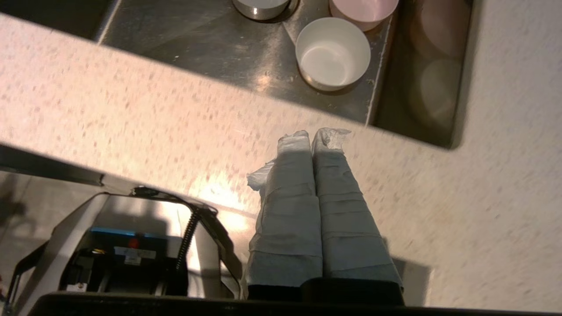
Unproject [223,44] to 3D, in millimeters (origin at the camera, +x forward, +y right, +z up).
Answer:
(497, -104, 203)

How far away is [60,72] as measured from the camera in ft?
0.74

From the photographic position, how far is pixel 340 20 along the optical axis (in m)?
0.47

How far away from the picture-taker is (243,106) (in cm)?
23.3

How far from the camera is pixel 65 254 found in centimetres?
73.6

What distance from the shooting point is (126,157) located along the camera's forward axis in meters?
0.22

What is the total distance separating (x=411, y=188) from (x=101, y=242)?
0.81 metres

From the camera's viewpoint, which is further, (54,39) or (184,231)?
(184,231)

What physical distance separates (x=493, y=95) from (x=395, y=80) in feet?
0.73

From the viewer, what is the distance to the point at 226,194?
0.22 meters

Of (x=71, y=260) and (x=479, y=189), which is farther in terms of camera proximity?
(x=71, y=260)

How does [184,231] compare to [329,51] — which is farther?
[184,231]

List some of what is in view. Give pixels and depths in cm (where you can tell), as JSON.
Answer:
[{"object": "counter", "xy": [132, 110], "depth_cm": 22.5}, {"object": "sink", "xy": [210, 48], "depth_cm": 49.4}, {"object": "white bowl", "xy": [332, 53], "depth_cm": 49.8}, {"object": "pink bowl", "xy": [363, 9]}]

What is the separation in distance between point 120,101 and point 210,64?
0.933ft

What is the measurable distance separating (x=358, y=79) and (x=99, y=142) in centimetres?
40.7

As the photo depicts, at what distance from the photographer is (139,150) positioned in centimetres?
22.0

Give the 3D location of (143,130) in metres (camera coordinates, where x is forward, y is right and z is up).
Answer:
(0.223, -0.110, 0.023)

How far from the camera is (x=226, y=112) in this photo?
0.759ft
